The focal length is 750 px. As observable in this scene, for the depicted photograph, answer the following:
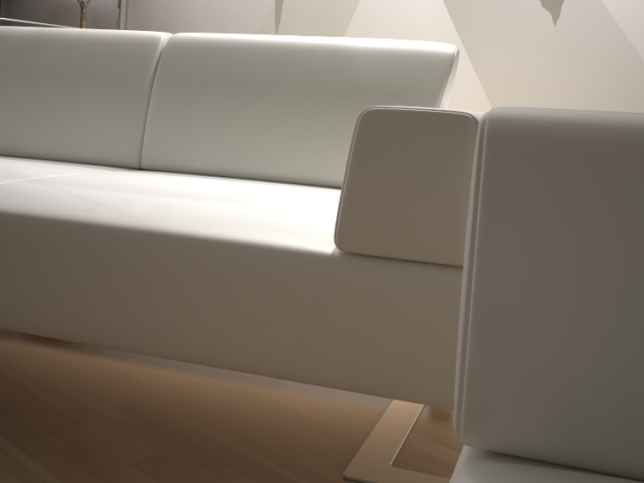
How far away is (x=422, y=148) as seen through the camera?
98 centimetres

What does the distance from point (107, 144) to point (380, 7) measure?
113 centimetres

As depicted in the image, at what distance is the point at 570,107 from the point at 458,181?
1247mm

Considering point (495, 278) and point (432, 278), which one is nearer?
point (495, 278)

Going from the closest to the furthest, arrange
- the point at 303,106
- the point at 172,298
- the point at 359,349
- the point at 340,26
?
1. the point at 359,349
2. the point at 172,298
3. the point at 303,106
4. the point at 340,26

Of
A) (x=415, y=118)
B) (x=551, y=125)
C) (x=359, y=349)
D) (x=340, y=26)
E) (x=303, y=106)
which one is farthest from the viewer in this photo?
(x=340, y=26)

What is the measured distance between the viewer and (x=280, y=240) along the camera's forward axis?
3.57 feet

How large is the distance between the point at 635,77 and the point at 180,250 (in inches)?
54.5

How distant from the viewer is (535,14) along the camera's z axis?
6.90 ft

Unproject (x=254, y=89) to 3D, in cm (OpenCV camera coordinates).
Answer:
(-16, -35, 172)

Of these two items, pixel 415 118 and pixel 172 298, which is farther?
pixel 172 298

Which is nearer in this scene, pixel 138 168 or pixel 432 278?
pixel 432 278

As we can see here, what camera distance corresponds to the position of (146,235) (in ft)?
3.74

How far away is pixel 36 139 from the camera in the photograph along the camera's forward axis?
74.9 inches

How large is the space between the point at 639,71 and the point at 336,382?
134 centimetres

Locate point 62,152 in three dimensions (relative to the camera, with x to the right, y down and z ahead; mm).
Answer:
(-644, -221, 1881)

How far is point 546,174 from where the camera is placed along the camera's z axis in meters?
0.43

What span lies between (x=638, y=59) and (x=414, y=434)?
3.83 ft

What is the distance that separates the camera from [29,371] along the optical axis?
161 centimetres

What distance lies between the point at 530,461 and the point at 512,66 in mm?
1888

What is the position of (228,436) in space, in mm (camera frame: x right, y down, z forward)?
(-159, 326, 1368)

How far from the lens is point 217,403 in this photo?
150cm

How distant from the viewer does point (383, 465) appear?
4.20 feet
